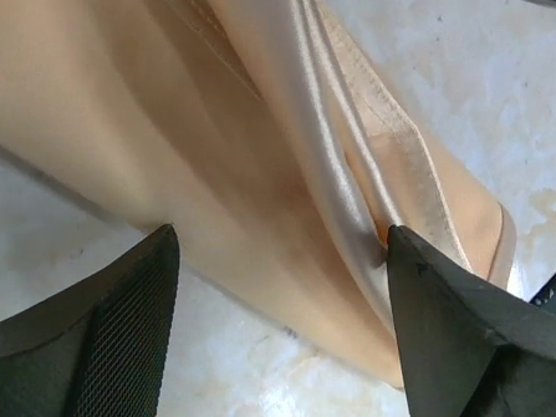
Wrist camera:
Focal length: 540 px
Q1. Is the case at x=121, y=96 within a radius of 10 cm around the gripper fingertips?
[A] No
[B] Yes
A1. [B]

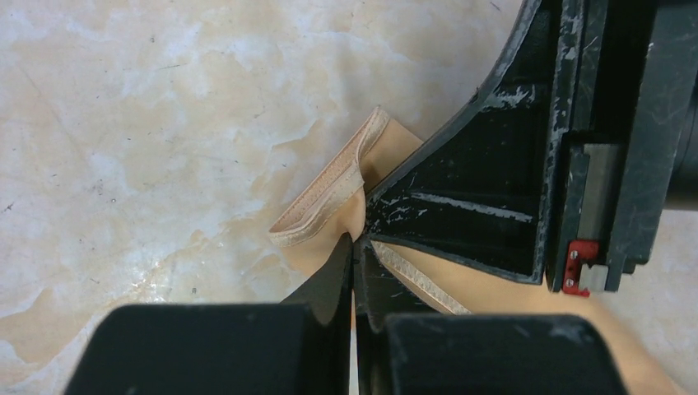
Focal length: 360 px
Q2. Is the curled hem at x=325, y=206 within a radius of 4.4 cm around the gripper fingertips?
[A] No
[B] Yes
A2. [B]

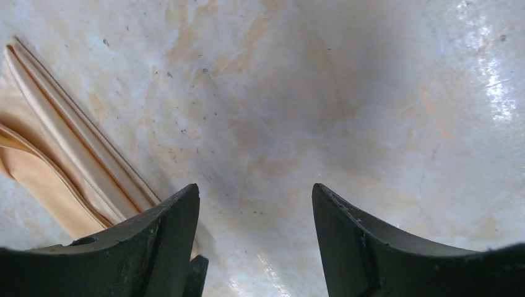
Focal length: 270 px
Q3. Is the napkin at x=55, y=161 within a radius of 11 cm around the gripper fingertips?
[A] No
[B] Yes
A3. [A]

